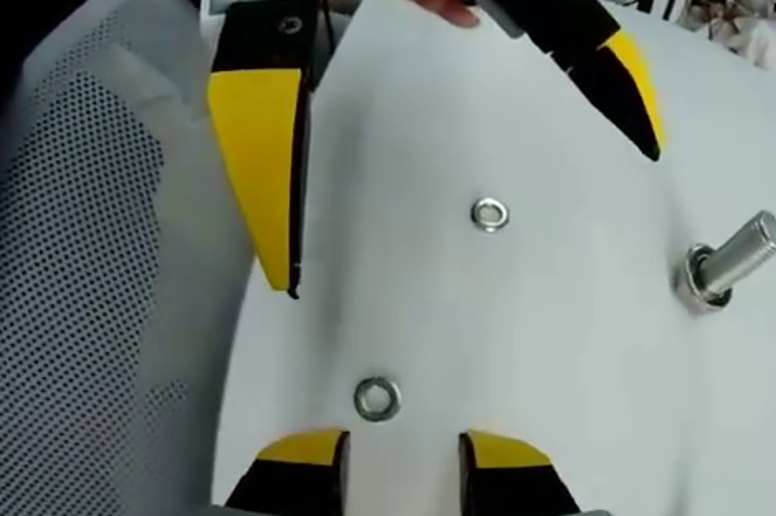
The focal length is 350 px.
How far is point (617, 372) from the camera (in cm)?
12.6
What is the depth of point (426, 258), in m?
0.158
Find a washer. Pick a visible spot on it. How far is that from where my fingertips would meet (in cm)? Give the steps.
Where the fingertips would meet: pixel (400, 441), depth ≈ 12.5 cm
Washer: pixel (378, 399), depth ≈ 13.6 cm
Forward = object depth - fingertip depth = 13.6 - 12.5 = 1.1 cm
Right of the fingertips ≈ -0.9 cm
Down from the fingertips ≈ -1.4 cm
Straight-line distance = sqrt(forward^2 + right^2 + down^2) = sqrt(1.1^2 + (-0.9)^2 + (-1.4)^2) = 2.0 cm
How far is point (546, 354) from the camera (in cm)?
13.4
